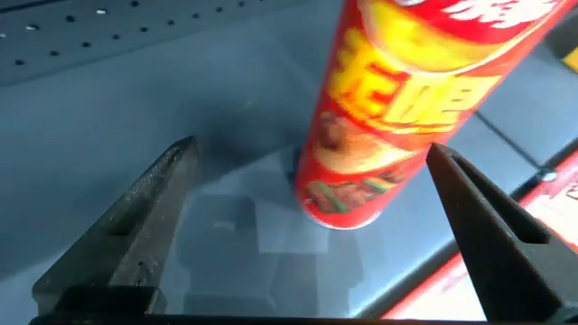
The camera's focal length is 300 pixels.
Going straight from the canister at (388, 107) to the spot at (179, 258) covers 14.7 centimetres.
The z-distance from the camera to the canister at (388, 107) is 11.0 centimetres.
In the real scene, the spot at (453, 63) and the spot at (108, 144) are separated by 21.8 centimetres, point to point.
A straight line from the spot at (537, 111) to the spot at (275, 78) would be 24.6 centimetres long.
The direct distance between the spot at (318, 239) and the spot at (414, 288) works out to 6.9 centimetres.
